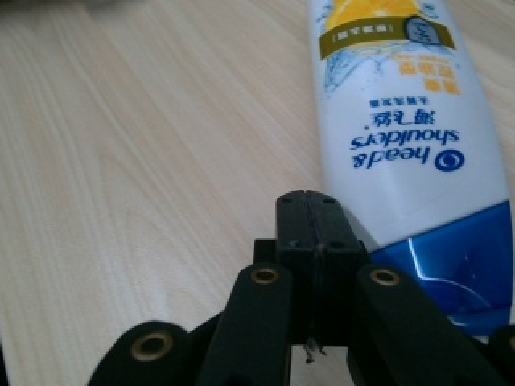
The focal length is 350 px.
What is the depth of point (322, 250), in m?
0.075
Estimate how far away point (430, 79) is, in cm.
11.9
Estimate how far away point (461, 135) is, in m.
0.112
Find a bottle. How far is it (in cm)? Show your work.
Position in the image: (416, 182)
Edges: (325, 174), (501, 156)
Apparent size = sqrt((501 - 325)^2 + (174 - 156)^2) = 177 px
Physical size: about 5.9 cm
Distance = focal length * physical size / apparent size = 350 * 5.9 / 177 = 11.7 cm
